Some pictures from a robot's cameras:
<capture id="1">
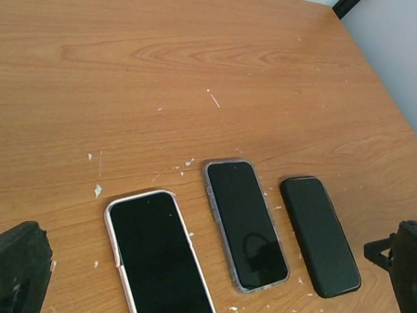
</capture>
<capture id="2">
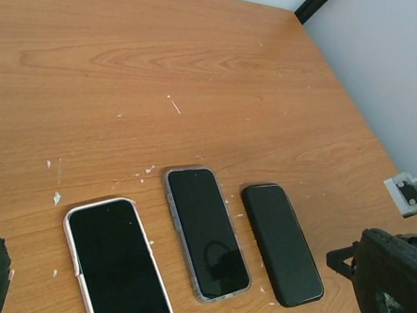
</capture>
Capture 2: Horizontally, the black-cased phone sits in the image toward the right.
